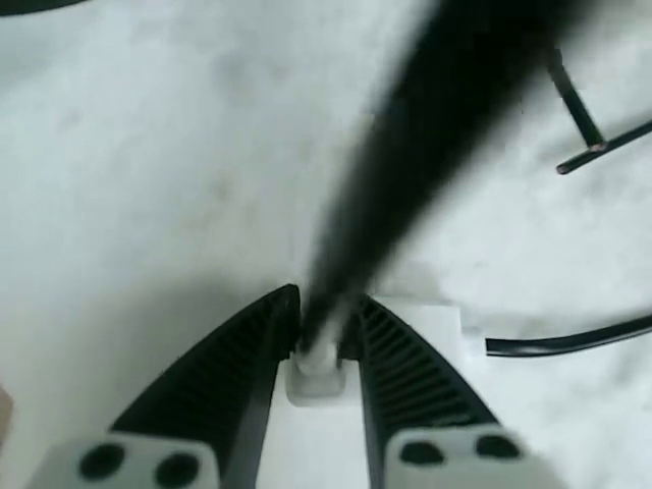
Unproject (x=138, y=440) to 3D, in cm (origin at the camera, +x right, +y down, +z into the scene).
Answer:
(-2.9, 3.3, 7.5)

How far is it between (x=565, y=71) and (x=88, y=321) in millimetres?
161

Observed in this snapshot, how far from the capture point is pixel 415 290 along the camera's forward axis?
138 millimetres

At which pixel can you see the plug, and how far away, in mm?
[317, 376], 127 mm

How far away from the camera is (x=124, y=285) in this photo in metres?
0.142

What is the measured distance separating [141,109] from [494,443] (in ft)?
0.421

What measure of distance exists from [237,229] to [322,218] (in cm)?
2.6

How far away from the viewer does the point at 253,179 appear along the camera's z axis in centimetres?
14.0

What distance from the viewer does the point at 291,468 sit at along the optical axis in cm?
13.7

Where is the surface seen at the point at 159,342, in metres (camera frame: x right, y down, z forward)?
(-0.049, 0.032, 0.141)

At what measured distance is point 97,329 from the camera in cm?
14.2

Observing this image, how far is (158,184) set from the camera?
14.1 centimetres

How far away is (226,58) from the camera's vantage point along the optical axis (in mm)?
140

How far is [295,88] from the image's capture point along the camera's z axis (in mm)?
140

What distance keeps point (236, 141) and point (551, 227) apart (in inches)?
3.83
